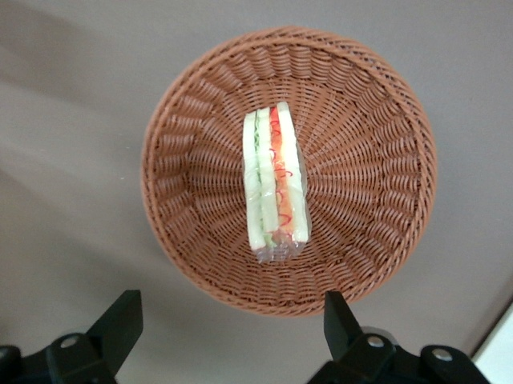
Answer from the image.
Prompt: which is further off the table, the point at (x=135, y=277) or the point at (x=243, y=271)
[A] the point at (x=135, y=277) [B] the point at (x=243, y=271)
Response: [B] the point at (x=243, y=271)

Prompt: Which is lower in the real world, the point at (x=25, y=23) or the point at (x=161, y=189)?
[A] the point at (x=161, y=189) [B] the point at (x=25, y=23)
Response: [B] the point at (x=25, y=23)

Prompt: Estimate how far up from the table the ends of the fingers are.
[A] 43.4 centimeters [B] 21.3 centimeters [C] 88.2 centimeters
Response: [B] 21.3 centimeters

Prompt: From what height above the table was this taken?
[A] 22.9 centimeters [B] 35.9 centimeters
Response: [B] 35.9 centimeters

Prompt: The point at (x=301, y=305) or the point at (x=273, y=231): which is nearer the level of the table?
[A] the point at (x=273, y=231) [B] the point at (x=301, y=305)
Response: [B] the point at (x=301, y=305)

